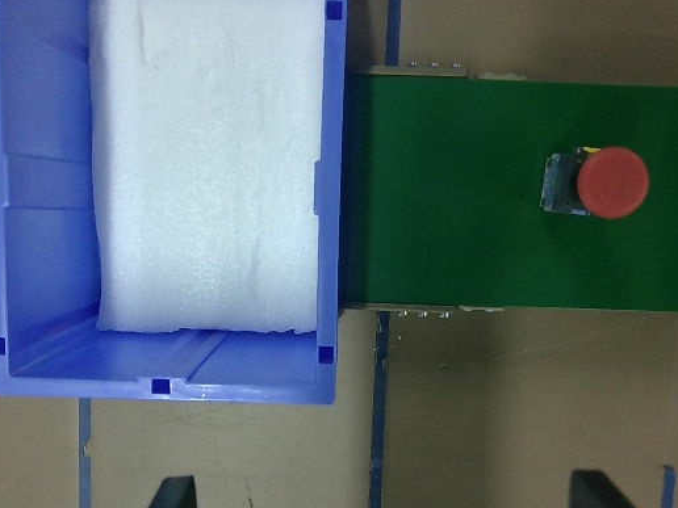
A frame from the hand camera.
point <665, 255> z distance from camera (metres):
0.41
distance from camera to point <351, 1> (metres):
0.47
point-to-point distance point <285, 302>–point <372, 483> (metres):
0.17
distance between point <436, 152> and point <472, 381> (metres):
0.19
